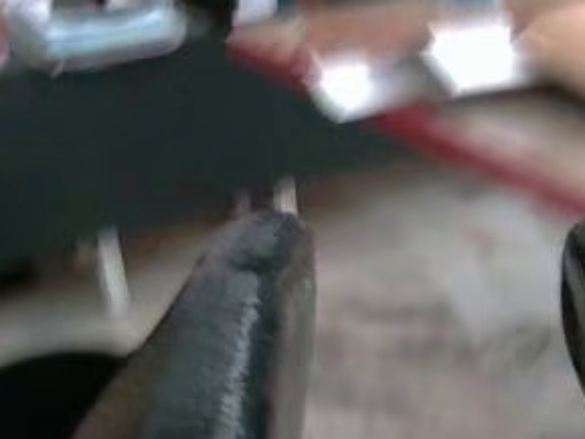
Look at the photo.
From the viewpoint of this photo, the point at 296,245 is 0.08 meters away.
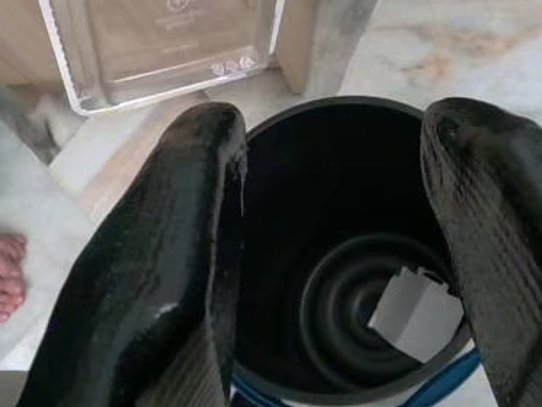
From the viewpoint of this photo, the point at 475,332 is 0.08 meters away.
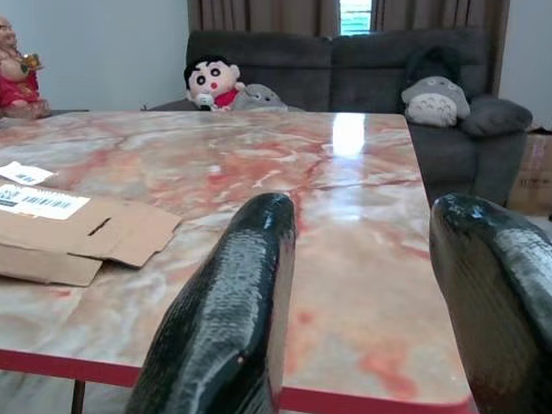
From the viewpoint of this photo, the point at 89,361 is 0.27 meters away.
